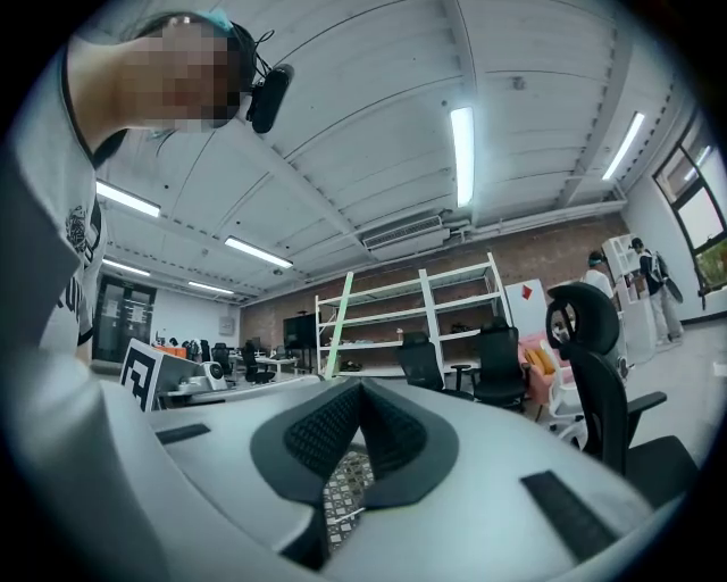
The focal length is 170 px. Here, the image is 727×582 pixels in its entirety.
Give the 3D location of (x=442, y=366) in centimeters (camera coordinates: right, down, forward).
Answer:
(90.1, 86.7, 175.9)

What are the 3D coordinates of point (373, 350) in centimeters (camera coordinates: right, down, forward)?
(15.4, 95.4, 263.2)

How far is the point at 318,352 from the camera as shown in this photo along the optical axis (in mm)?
2596

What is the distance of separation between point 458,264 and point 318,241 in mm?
2205

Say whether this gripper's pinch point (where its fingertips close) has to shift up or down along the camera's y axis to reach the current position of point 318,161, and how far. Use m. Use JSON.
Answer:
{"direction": "up", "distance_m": 1.289}

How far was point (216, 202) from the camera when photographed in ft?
4.923

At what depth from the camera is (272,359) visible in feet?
10.236

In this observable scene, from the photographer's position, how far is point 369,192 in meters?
1.836

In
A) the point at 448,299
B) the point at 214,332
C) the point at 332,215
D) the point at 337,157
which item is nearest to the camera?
the point at 337,157

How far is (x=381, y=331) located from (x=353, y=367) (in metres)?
0.716

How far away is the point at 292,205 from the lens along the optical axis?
5.998 ft

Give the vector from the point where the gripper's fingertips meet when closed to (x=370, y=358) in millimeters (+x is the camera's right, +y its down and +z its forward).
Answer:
(125, 1030, 2510)

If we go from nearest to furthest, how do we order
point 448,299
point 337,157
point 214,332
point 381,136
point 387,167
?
point 381,136
point 337,157
point 387,167
point 448,299
point 214,332

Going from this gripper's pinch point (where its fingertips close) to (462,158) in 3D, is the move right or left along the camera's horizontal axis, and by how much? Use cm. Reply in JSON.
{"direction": "right", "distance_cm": 83.0}

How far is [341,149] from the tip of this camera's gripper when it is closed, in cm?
180.7

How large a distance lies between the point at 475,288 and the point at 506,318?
2.496 feet

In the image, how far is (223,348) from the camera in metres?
3.279

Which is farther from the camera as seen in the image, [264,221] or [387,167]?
[264,221]

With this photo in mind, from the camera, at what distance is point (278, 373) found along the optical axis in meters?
2.942

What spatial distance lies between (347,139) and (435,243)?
6.187ft

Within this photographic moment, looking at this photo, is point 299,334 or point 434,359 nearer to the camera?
point 434,359

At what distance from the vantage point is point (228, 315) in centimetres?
420.3

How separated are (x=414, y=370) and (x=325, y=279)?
2.557m

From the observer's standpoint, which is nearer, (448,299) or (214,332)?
(448,299)

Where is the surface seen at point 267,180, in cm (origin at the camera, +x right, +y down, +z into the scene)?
(-97.6, -112.6, 143.0)

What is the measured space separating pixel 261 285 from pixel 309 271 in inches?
61.95

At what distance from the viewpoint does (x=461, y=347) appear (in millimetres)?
2097
